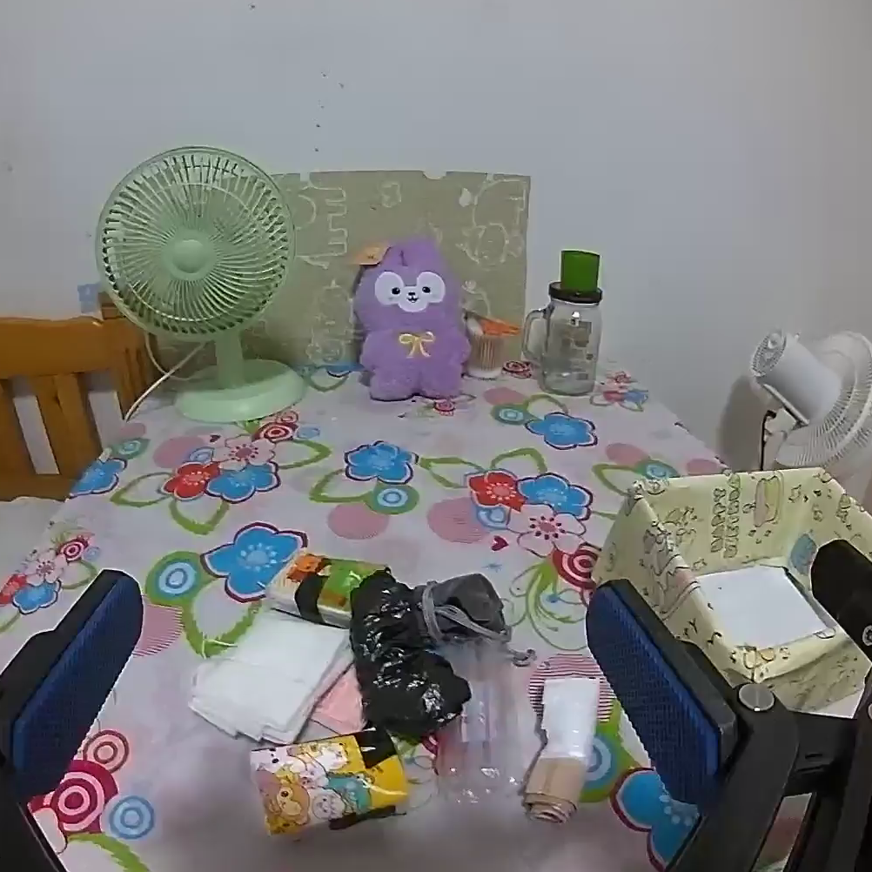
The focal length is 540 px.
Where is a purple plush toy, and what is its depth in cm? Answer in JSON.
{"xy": [413, 319], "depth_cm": 65.2}
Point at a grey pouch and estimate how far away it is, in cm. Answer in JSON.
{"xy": [466, 602], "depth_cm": 29.8}
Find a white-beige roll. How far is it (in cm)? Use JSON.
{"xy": [561, 737], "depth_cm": 23.5}
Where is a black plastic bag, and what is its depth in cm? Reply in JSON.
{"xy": [400, 663], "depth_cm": 27.0}
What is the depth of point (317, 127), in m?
0.649
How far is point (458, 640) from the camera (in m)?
0.302
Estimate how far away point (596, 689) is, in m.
0.262
